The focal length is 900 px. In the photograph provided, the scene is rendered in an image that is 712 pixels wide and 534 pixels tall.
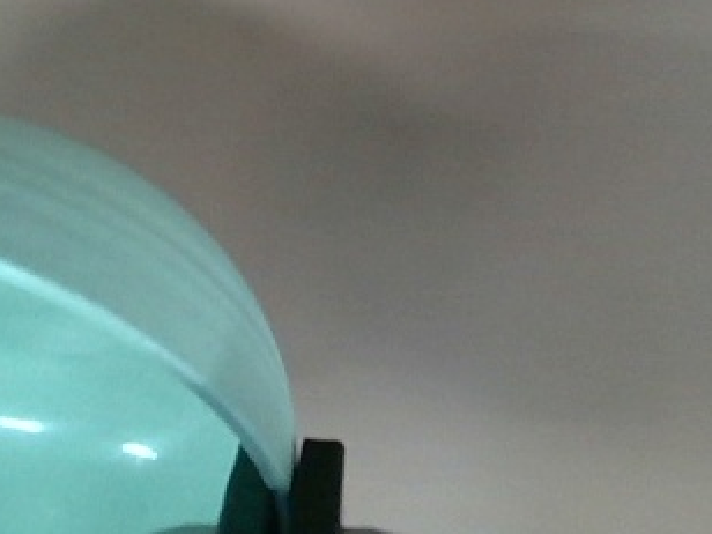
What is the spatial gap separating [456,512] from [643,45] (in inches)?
7.32

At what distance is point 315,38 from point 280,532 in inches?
5.15

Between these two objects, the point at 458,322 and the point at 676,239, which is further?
the point at 458,322

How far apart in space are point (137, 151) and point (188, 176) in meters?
0.016

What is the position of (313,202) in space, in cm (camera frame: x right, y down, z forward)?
(-1.2, -1.9, 25.9)

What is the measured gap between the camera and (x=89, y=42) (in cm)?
23.7

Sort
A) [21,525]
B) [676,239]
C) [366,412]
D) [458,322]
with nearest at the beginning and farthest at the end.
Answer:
[21,525] < [676,239] < [458,322] < [366,412]

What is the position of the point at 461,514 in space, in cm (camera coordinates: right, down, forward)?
(3.8, 8.8, 33.2)

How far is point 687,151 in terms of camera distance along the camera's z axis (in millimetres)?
233

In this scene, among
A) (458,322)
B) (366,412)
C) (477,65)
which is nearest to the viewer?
(477,65)

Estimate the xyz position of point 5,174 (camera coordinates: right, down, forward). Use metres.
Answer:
(-0.049, -0.013, 0.124)

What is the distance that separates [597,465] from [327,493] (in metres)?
0.188

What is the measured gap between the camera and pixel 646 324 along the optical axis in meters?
0.269

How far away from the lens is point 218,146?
25.2 centimetres

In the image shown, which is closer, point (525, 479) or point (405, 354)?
point (405, 354)

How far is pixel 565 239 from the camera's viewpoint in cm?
25.5

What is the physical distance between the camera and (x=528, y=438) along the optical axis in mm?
304

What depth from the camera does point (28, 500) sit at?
19.6 cm

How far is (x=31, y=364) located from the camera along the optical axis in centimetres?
19.4

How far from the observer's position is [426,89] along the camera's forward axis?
9.14 inches

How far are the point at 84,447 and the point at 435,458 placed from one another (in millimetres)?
148

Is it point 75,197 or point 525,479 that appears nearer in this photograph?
point 75,197
